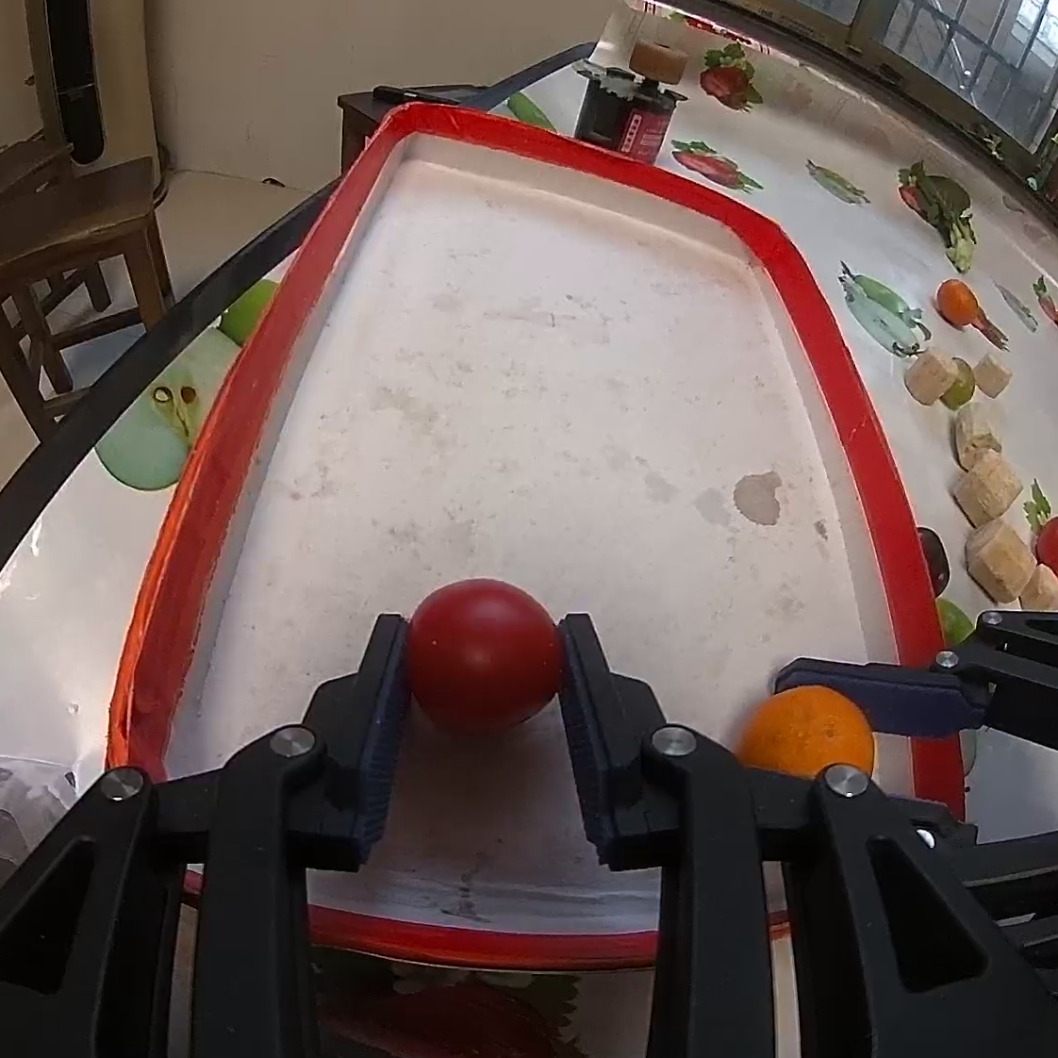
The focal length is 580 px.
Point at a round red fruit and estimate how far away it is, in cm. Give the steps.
Location: (483, 656)
Opposite edges: (405, 656), (564, 656)
Apparent size = 564 - 405 = 159 px
True size ≈ 3.1 cm
Depth = focal length × true size / apparent size = 580 × 3.1 / 159 = 11.3 cm
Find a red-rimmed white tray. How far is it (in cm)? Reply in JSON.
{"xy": [840, 391], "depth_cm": 20.2}
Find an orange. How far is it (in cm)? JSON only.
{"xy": [804, 731], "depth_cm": 10.9}
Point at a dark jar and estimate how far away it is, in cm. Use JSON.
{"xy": [625, 115], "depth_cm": 29.5}
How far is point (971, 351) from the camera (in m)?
0.308
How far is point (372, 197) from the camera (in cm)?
21.9
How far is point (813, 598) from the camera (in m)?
0.165
